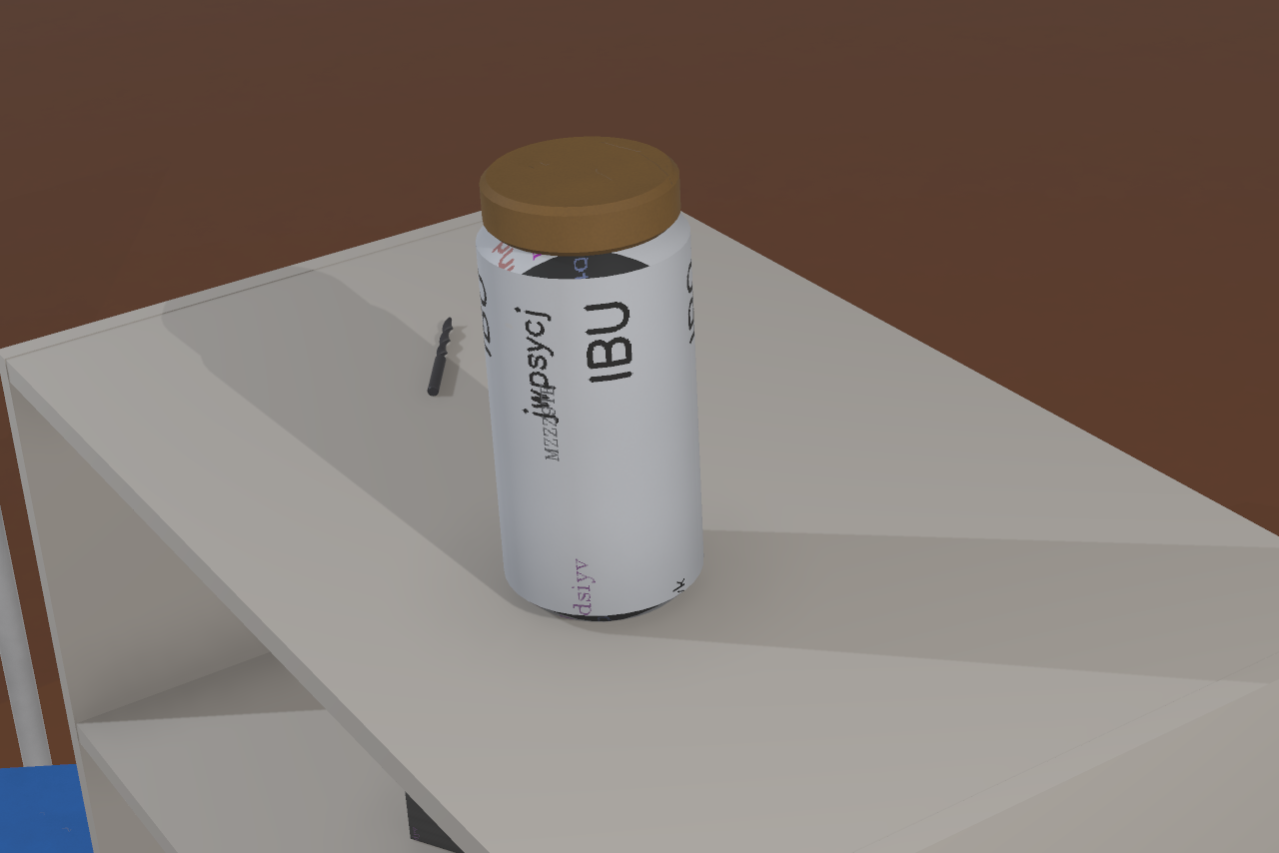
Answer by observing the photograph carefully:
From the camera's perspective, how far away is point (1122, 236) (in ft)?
12.016

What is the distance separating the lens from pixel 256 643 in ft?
3.366

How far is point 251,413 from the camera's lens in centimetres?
86.2

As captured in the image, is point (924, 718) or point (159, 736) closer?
point (924, 718)

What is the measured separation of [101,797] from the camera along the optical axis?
1.012 metres

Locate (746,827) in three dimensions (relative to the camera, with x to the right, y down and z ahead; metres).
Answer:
(0.029, 0.107, 0.635)

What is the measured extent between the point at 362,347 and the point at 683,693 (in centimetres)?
26.8

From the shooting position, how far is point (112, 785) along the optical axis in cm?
101.2

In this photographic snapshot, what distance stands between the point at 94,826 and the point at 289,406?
256 mm

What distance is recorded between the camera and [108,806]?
101.5 cm

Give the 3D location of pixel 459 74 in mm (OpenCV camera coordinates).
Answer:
(-338, -661, 4461)

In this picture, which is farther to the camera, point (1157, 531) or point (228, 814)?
point (228, 814)

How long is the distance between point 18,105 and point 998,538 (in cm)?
393.2

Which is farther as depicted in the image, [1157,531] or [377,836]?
[377,836]

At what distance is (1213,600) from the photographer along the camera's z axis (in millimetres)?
722

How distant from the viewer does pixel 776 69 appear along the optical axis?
173.31 inches

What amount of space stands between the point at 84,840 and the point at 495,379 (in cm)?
60.8
